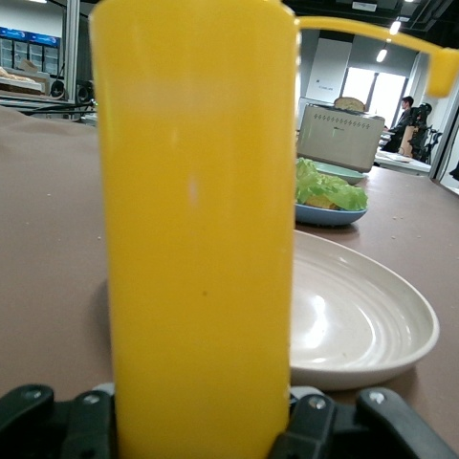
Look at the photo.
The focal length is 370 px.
Prompt: Euclidean distance, fingertips → the upright yellow squeeze bottle @ (199,221) in cm? Round it. Leave out the unit.
Response: 11

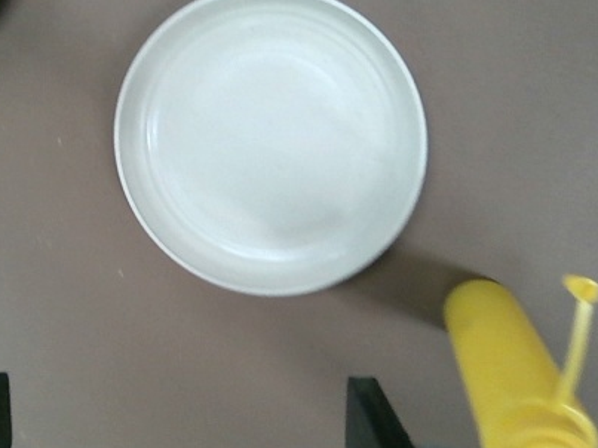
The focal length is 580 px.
Prompt: Euclidean distance, fingertips → the yellow squeeze bottle @ (515,399) in cm? Round it. Leave out the unit.
Response: 18

